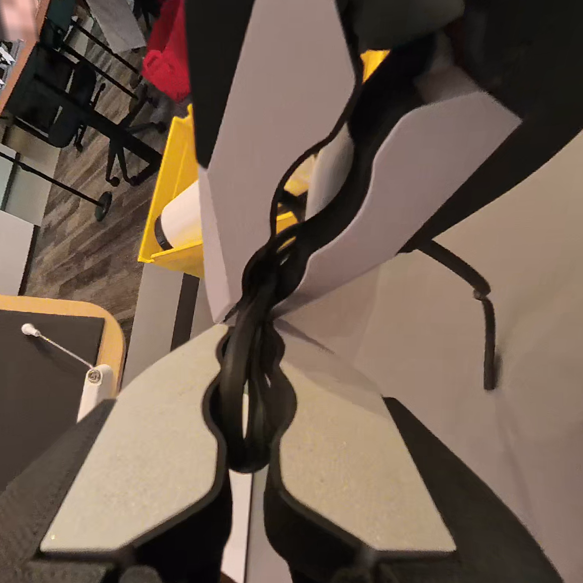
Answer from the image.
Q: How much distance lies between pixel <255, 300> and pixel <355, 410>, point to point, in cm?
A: Measured in 3D, the distance from pixel <255, 300> to pixel <355, 410> is 5.3 cm.
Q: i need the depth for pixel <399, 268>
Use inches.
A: From the viewpoint of this photo, pixel <399, 268> is 15.2 in away.
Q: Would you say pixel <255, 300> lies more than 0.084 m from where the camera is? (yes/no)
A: Yes.
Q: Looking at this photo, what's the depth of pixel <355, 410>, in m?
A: The distance from the camera to pixel <355, 410> is 0.089 m.
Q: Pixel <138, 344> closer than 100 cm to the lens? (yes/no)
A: Yes.
